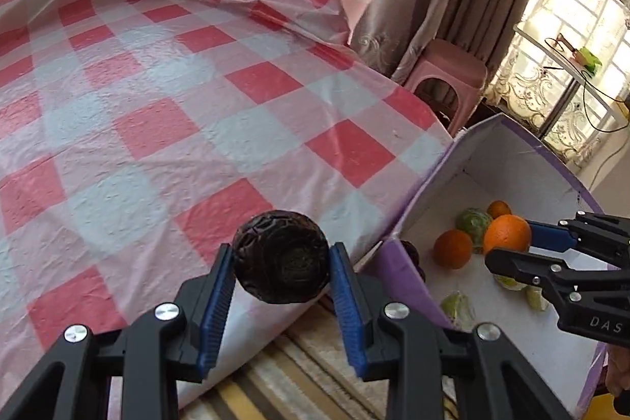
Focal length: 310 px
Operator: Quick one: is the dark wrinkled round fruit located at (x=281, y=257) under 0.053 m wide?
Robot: Yes.
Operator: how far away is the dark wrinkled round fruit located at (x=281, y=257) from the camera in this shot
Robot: Approx. 0.112 m.
